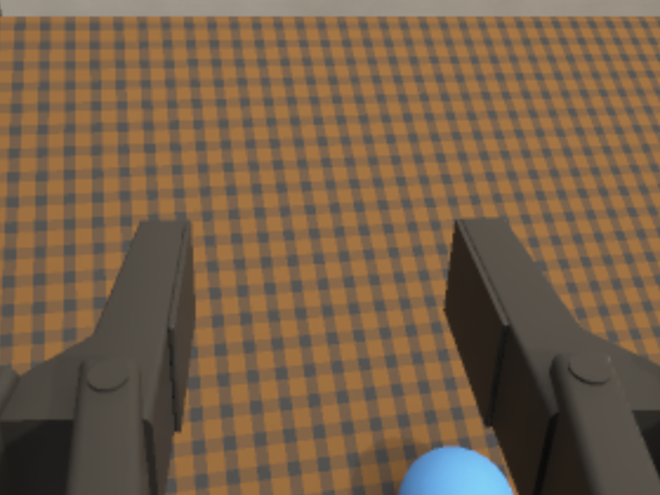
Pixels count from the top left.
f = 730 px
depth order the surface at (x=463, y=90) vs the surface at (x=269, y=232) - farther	surface at (x=463, y=90)
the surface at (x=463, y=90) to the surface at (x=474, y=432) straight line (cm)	17
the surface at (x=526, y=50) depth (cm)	42
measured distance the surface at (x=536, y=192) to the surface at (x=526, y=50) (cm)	9
